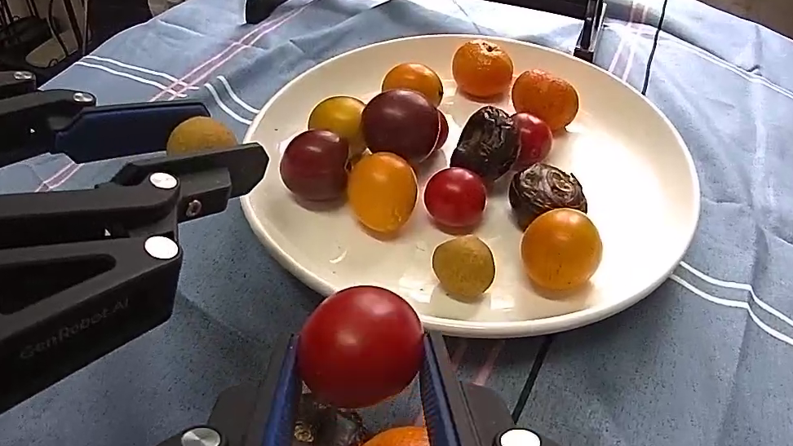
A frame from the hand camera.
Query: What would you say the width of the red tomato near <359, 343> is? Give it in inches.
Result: 1 in
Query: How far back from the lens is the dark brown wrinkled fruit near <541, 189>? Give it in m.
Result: 0.24 m
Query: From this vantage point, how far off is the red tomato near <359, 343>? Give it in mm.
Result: 106 mm
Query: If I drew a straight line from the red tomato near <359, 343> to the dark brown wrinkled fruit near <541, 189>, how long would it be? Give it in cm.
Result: 16 cm
